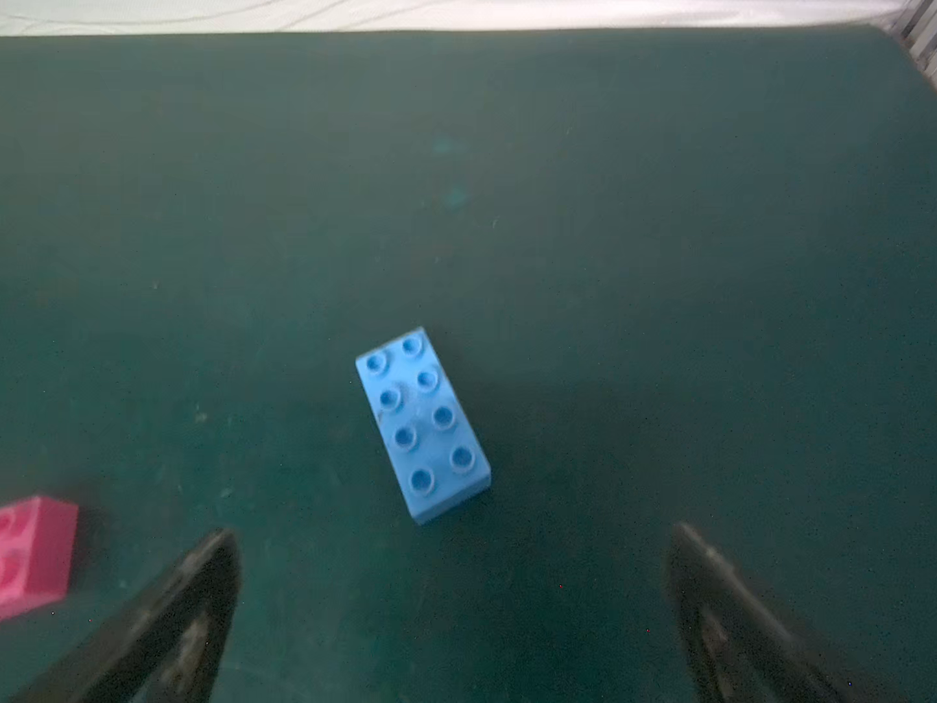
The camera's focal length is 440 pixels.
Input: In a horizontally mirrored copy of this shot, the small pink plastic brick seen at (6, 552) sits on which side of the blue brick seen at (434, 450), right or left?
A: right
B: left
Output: A
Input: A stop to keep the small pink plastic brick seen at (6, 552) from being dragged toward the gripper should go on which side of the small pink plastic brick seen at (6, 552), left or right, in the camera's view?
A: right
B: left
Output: A
